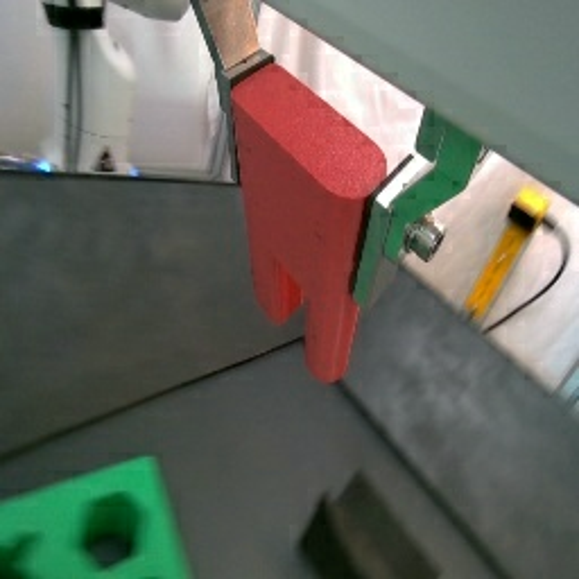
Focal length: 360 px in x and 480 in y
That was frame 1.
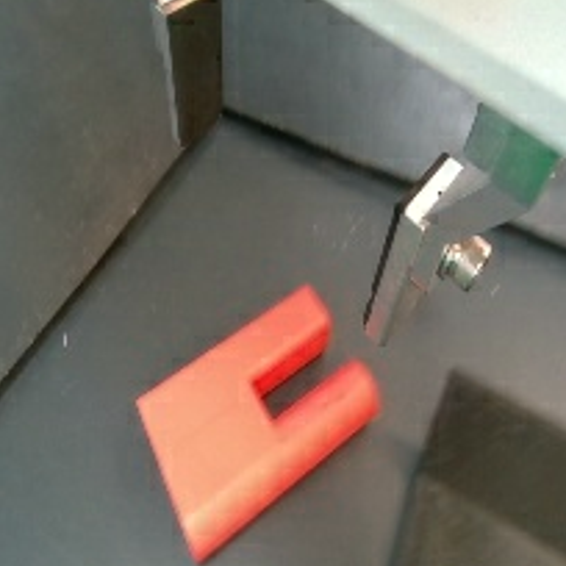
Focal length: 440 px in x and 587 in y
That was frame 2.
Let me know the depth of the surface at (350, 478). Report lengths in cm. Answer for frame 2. 21.2
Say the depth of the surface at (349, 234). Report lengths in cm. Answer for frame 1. 11.5
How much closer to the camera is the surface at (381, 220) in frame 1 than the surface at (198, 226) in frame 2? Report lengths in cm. 18.7
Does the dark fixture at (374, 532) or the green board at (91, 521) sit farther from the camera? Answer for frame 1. dark fixture
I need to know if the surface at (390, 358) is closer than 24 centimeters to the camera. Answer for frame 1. no
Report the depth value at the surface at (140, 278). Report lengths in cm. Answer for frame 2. 26.9
